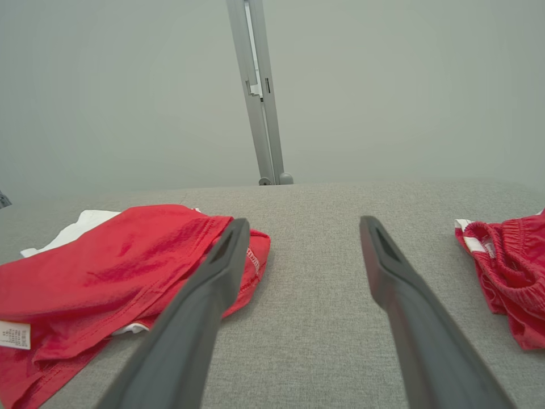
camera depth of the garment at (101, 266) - 28.4 centimeters.
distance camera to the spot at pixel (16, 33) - 73.0 centimeters.
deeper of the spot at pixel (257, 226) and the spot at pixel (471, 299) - The spot at pixel (257, 226).
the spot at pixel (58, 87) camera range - 79.1 centimeters.
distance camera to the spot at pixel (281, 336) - 24.5 centimeters.
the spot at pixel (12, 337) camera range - 24.2 centimeters.
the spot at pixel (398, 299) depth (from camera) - 7.3 centimeters.
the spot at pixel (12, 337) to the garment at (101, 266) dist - 8.5 centimeters.
